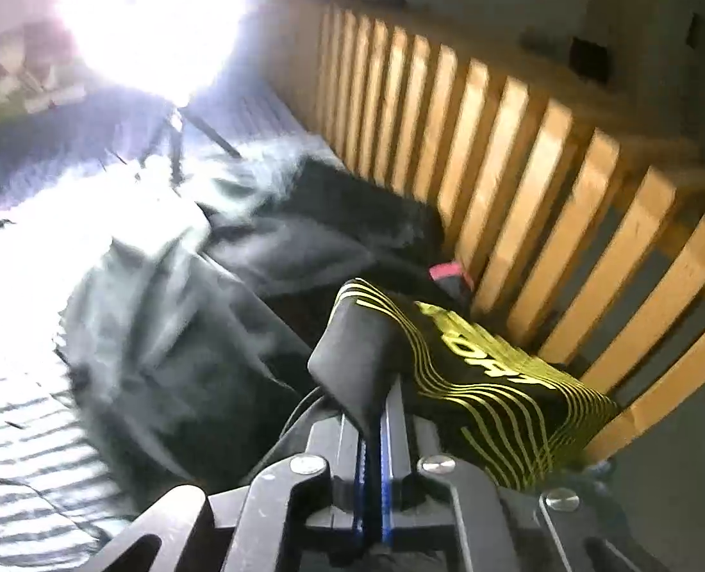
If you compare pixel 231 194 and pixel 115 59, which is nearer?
pixel 231 194

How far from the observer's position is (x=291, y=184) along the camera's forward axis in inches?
14.04

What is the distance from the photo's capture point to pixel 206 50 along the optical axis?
16.95 inches

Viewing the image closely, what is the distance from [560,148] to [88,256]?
21.60 inches

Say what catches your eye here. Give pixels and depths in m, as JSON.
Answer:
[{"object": "wooden slat rail", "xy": [564, 173], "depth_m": 0.261}]

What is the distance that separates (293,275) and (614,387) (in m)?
0.249

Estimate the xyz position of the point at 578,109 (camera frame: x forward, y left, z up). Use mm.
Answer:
(248, -173, 137)

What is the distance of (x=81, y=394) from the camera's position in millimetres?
323

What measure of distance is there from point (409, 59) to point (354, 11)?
0.176m

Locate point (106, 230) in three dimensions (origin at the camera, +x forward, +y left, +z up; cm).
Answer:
(48.4, 35.3, 7.8)

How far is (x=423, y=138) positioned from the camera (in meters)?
0.402

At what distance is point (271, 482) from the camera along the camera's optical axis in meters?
0.071

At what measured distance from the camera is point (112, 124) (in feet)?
2.396

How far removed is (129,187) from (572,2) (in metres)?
0.800

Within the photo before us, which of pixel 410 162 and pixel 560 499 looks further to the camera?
pixel 410 162

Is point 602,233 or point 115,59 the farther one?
point 115,59

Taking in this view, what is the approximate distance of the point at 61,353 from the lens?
1.144ft

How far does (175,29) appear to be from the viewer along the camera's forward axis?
0.415 m
